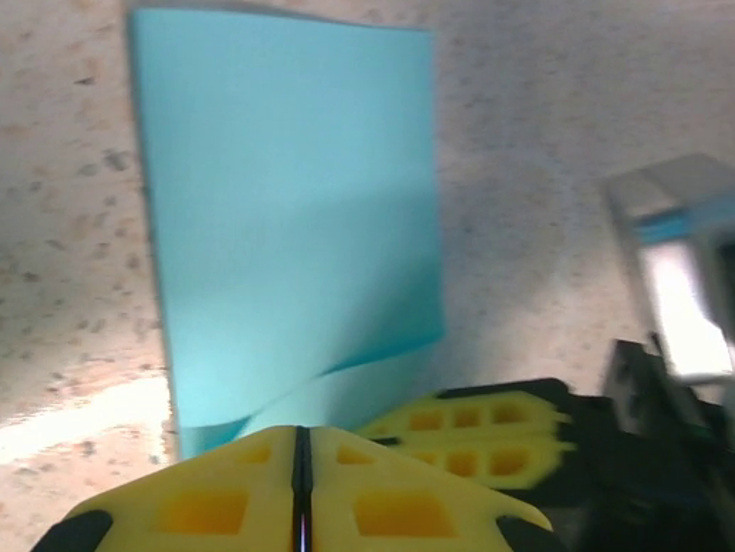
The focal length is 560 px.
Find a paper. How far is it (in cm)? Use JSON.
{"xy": [287, 128], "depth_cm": 13.9}
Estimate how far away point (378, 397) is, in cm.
17.7
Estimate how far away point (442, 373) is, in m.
0.199
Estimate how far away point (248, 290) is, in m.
0.138
